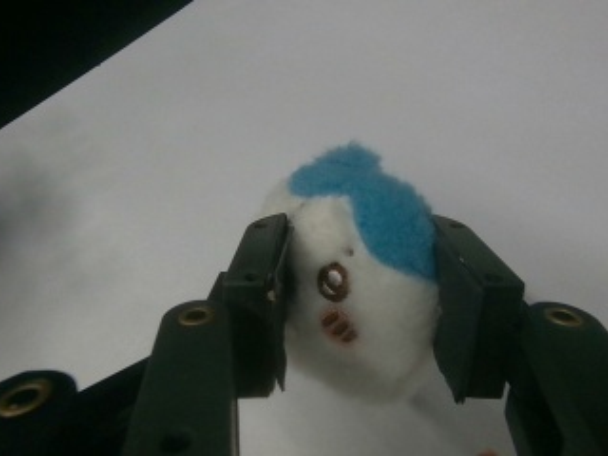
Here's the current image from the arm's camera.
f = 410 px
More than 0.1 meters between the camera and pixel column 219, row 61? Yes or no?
yes
